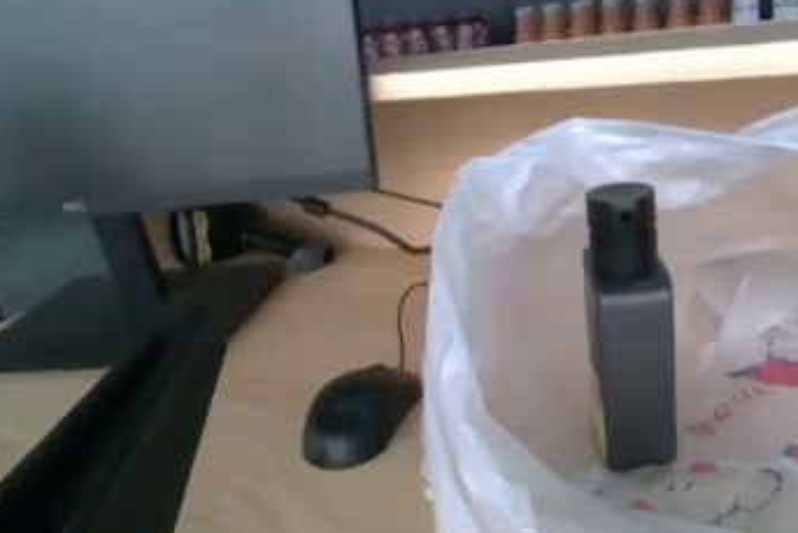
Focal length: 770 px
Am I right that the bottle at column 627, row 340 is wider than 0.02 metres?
yes
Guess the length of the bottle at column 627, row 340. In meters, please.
0.138 metres
